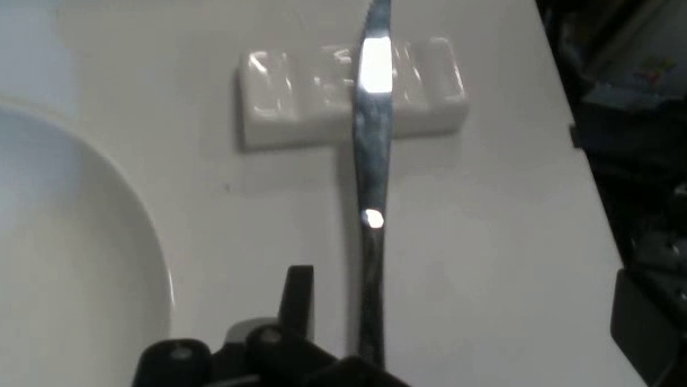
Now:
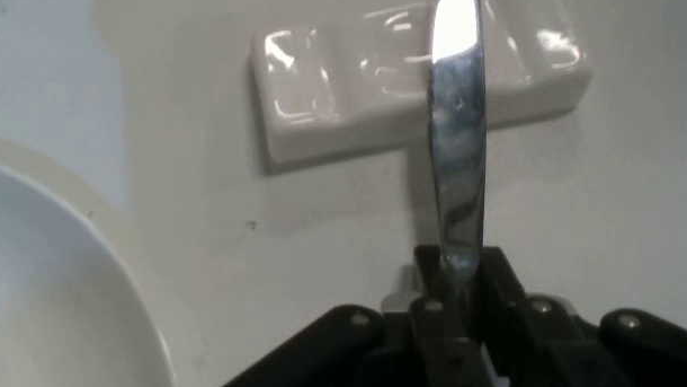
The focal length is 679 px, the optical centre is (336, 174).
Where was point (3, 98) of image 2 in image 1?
[54, 76]
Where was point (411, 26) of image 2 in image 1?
[350, 59]
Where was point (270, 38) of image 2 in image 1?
[253, 56]
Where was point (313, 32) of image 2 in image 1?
[284, 55]
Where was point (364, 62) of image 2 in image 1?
[316, 80]
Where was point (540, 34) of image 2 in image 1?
[438, 75]
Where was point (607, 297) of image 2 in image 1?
[464, 258]
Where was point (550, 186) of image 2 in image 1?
[435, 181]
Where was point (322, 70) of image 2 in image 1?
[288, 82]
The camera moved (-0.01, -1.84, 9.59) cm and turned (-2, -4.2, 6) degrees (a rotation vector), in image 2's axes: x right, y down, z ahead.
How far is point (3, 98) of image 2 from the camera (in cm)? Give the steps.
In image 1: (54, 76)
Lens distortion: small
With the camera's turn undone = (54, 76) rotated by (2, 4.2, -6) degrees = (100, 82)
Shift in x = 100 - 3 = 97 px
Pixels from centre = 100 - 336 = -236 px
Depth = (focal length × move right - pixels from centre × move ahead) / shift = (679 × (-0.01) - (-236) × 9.59) / 97 = (-6.79 - (-2263.24)) / 97 = 2256.45 / 97 = 23.3 cm
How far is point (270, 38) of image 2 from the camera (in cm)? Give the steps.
In image 1: (253, 56)
Lens distortion: small
With the camera's turn undone = (253, 56) rotated by (2, 4.2, -6) degrees = (290, 39)
Shift in x = 290 - 270 = 20 px
Pixels from centre = 290 - 336 = -46 px
Depth = (focal length × move right - pixels from centre × move ahead) / shift = (679 × (-0.01) - (-46) × 9.59) / 20 = (-6.79 - (-441.14)) / 20 = 434.35 / 20 = 21.7 cm
